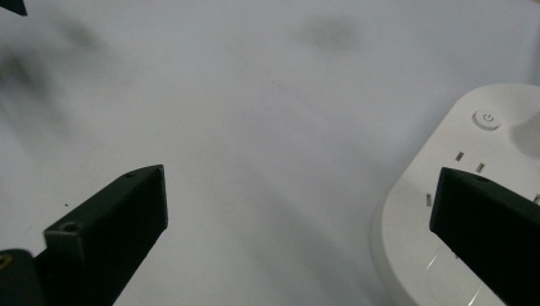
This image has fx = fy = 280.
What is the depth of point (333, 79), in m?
0.248
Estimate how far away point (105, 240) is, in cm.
6.3
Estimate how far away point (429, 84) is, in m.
0.233
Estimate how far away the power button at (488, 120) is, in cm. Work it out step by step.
Physical size: about 1.6 cm
Edges: (473, 120), (499, 120)
Size in the image = 499 - 473 = 26 px
Distance from the camera = focal length * physical size / size in the image = 280 * 1.6 / 26 = 17.2 cm
